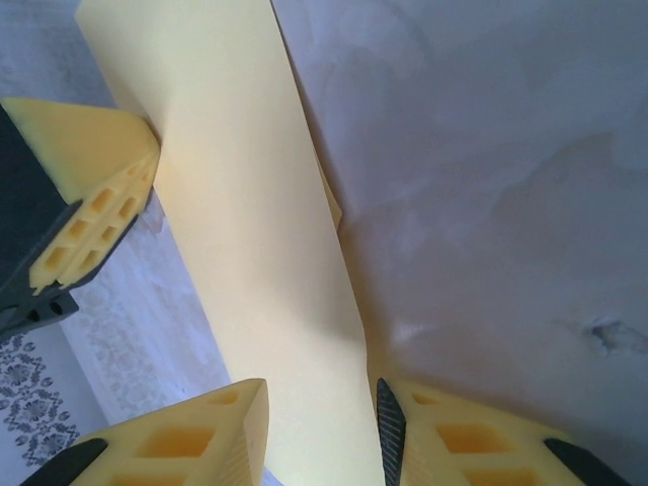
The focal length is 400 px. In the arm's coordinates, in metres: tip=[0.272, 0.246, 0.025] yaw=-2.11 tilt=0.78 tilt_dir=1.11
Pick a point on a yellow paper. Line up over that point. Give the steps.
Yellow paper: at (200, 66)
Where the gripper would land: (371, 361)
Offset right in the picture ~ -0.062 m
Offset up in the picture ~ 0.067 m
Picture right, in the arm's axes = (cos(yaw), sin(yaw)) = (cos(-2.11), sin(-2.11)) = (-0.513, -0.858)
Picture up, in the arm's axes = (-sin(yaw), cos(yaw)) = (0.858, -0.513)
Move = offset right * picture right + offset up * picture up = -0.062 * (-0.513, -0.858) + 0.067 * (0.858, -0.513) = (0.089, 0.019) m
New position = tip + move = (0.272, 0.246) + (0.089, 0.019) = (0.361, 0.265) m
Distance to move = sqrt(0.089**2 + 0.019**2) = 0.091 m
Already lined up (within 0.02 m)? 0.091 >= 0.02, so no
